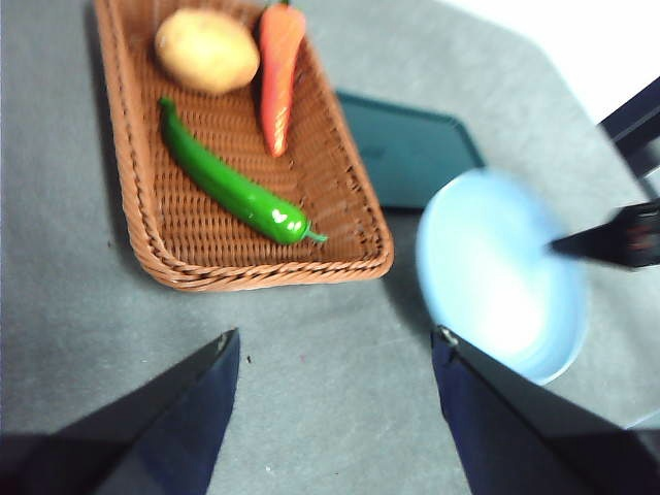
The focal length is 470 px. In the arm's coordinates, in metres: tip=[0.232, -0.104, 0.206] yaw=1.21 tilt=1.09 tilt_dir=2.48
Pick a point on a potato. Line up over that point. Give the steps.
Potato: pixel (207, 50)
Going straight down, the gripper lands at: (169, 475)
Error right in the image ~ -0.051 m, ignoring height (the point only appears right of the landing spot because of the viewpoint)
Error up in the image ~ 0.283 m
Image right, in the arm's axes = (cos(yaw), sin(yaw)) = (cos(1.21), sin(1.21)) = (0.353, 0.936)
Image up, in the arm's axes = (-sin(yaw), cos(yaw)) = (-0.936, 0.353)
Move = error right * image right + error up * image up = -0.051 * (0.353, 0.936) + 0.283 * (-0.936, 0.353) = (-0.283, 0.052) m
New position = tip + move = (0.232, -0.104) + (-0.283, 0.052) = (-0.051, -0.052) m
Length of the move = sqrt((-0.283)**2 + 0.052**2) = 0.288 m
Lined up before moving (within 0.02 m)? 0.288 >= 0.02, so no
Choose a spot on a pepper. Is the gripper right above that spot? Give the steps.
Pepper: pixel (232, 188)
Going straight down, the gripper lands at: (169, 475)
Error right in the image ~ -0.005 m, ignoring height (the point only appears right of the landing spot because of the viewpoint)
Error up in the image ~ 0.184 m
Image right, in the arm's axes = (cos(yaw), sin(yaw)) = (cos(1.21), sin(1.21)) = (0.353, 0.936)
Image up, in the arm's axes = (-sin(yaw), cos(yaw)) = (-0.936, 0.353)
Move = error right * image right + error up * image up = -0.005 * (0.353, 0.936) + 0.184 * (-0.936, 0.353) = (-0.174, 0.060) m
New position = tip + move = (0.232, -0.104) + (-0.174, 0.060) = (0.058, -0.044) m
Length of the move = sqrt((-0.174)**2 + 0.060**2) = 0.184 m
Lined up (within 0.02 m)? 0.184 >= 0.02, so no
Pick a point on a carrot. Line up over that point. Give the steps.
Carrot: pixel (279, 72)
Going straight down, the gripper lands at: (169, 475)
Error right in the image ~ 0.012 m
Error up in the image ~ 0.314 m
Image right, in the arm's axes = (cos(yaw), sin(yaw)) = (cos(1.21), sin(1.21)) = (0.353, 0.936)
Image up, in the arm's axes = (-sin(yaw), cos(yaw)) = (-0.936, 0.353)
Move = error right * image right + error up * image up = 0.012 * (0.353, 0.936) + 0.314 * (-0.936, 0.353) = (-0.290, 0.122) m
New position = tip + move = (0.232, -0.104) + (-0.290, 0.122) = (-0.058, 0.018) m
Length of the move = sqrt((-0.290)**2 + 0.122**2) = 0.315 m
Lined up before moving (within 0.02 m)? 0.315 >= 0.02, so no
